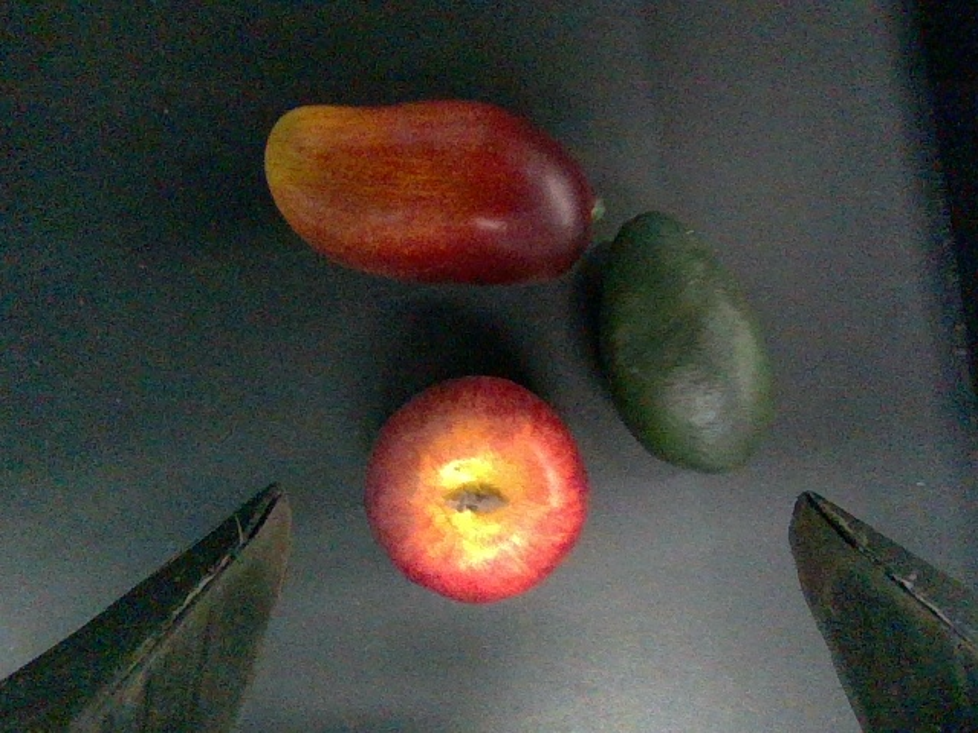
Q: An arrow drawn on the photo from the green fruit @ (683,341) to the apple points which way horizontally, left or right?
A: left
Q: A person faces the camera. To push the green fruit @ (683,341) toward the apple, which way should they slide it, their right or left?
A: right
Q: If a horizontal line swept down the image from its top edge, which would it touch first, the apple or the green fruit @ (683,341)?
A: the green fruit
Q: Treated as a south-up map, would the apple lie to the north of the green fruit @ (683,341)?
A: yes
